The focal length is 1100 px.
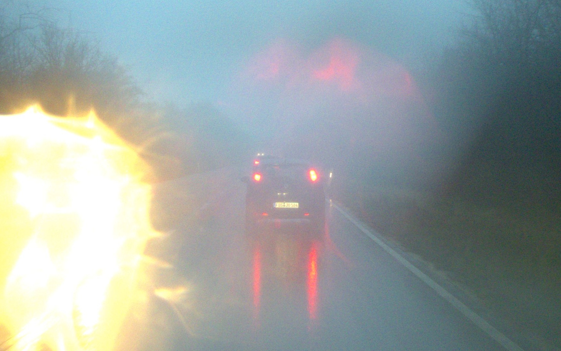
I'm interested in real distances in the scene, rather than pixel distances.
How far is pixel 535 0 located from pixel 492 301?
24851 millimetres

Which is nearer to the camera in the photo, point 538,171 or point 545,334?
point 545,334

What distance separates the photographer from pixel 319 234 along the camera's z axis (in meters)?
22.0

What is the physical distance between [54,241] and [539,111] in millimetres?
12643

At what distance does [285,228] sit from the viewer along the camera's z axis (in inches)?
868

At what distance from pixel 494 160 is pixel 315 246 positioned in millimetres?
13879

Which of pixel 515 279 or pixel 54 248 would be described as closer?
pixel 515 279

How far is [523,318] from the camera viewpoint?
1033cm

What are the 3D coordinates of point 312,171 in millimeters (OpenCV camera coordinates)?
(635, -78, 22060)

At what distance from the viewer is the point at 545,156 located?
2717 cm

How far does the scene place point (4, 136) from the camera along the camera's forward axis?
40532 mm

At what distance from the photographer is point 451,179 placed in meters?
39.9

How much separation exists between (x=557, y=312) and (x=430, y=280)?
3580mm

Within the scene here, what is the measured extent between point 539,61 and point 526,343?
2332cm

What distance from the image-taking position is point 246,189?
72.3 feet

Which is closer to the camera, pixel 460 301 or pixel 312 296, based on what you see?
pixel 460 301

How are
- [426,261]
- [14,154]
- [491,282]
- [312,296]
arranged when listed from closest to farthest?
[491,282] < [426,261] < [312,296] < [14,154]

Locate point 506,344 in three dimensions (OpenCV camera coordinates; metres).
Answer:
(1.88, 1.40, 9.21)

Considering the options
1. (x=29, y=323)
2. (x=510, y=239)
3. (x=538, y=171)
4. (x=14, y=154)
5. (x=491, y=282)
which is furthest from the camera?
(x=14, y=154)

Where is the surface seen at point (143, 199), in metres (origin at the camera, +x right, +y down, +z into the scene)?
(-2.82, 0.50, 22.79)

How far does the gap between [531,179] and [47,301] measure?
2144 cm

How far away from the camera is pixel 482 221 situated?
23.6 metres

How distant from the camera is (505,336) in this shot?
30.5ft
